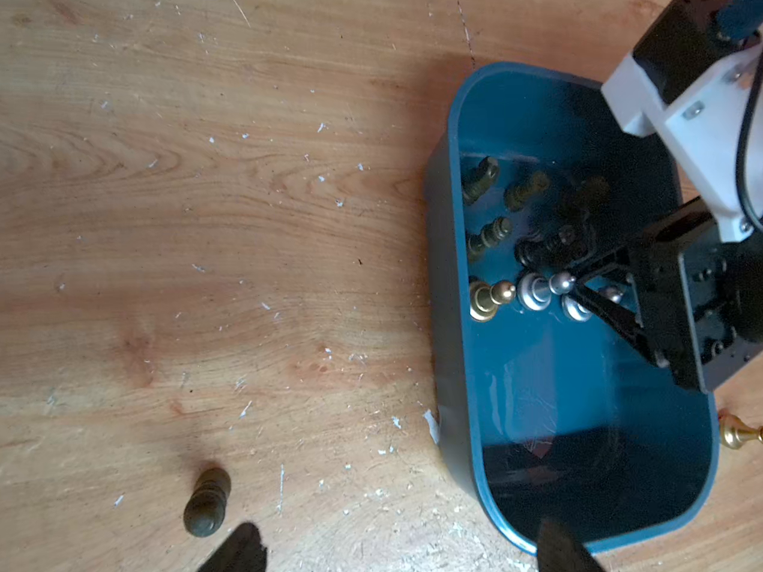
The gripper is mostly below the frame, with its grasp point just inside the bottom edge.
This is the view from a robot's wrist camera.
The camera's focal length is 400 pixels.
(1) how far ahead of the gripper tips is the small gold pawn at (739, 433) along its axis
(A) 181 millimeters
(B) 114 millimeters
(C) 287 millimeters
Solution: A
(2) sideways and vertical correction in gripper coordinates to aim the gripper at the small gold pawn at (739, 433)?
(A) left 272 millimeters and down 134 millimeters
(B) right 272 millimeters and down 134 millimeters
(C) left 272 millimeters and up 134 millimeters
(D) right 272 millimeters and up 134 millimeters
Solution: B
